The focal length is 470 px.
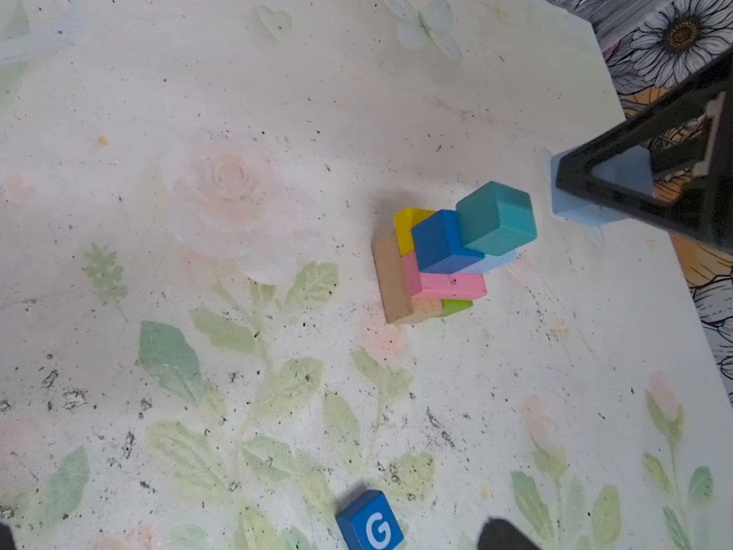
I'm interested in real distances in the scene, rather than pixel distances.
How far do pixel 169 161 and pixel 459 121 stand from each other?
30.7 centimetres

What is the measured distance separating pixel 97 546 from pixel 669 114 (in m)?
0.308

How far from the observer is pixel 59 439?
0.689 feet

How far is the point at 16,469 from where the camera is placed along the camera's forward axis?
0.195 meters

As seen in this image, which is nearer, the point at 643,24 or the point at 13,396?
the point at 13,396

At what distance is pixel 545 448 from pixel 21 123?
43.9cm

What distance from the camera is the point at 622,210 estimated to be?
0.233 meters

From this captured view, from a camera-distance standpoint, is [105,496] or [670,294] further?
[670,294]

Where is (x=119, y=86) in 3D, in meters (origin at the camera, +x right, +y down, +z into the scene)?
(-0.166, -0.119, 0.291)

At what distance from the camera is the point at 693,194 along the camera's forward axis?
0.669 feet

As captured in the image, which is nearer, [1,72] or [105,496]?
[105,496]

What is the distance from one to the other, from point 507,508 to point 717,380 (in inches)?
14.23

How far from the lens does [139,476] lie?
22.9 cm

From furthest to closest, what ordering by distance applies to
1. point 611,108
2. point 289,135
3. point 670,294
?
point 611,108 → point 670,294 → point 289,135

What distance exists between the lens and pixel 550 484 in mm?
414

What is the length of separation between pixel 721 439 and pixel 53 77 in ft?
2.239

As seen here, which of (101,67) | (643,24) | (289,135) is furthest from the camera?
(643,24)

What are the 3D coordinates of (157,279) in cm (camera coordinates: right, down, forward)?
(-12.7, 0.2, 26.7)

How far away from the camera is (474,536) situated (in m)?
0.352

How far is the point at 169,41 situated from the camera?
32.7cm

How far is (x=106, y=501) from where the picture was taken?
21.5cm

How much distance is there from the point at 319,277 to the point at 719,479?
0.457 meters

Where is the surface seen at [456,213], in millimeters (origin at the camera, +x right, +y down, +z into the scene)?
(52, -37, 327)
